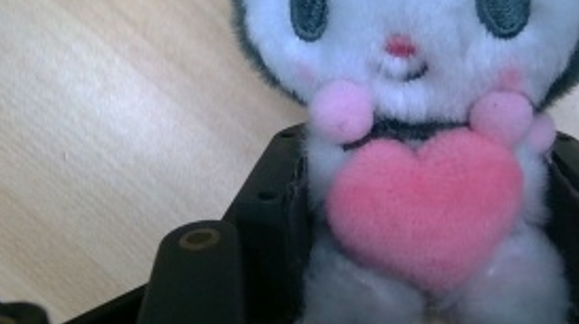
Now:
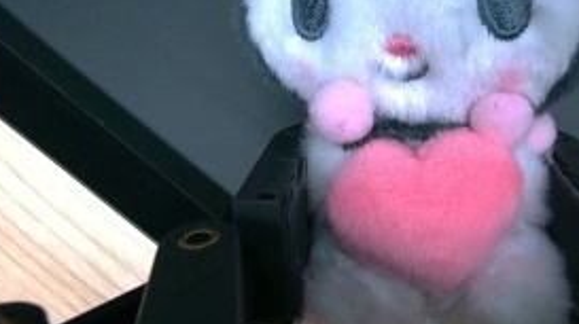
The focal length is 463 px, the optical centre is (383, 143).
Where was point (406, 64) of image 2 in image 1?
moved
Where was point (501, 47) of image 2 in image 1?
moved
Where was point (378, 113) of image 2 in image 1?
moved
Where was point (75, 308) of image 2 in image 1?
out of view
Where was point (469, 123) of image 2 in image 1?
moved
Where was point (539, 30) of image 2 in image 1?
moved
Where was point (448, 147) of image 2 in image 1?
moved
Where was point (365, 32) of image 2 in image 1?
moved
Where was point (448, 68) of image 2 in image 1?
moved
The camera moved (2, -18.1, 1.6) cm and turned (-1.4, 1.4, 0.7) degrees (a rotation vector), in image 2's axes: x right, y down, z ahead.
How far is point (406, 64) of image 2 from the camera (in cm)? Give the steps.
In image 1: it moved, so can't triangulate
Estimated depth: about 6.2 cm
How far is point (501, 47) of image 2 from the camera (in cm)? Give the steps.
In image 1: it moved, so can't triangulate
Estimated depth: about 6.0 cm
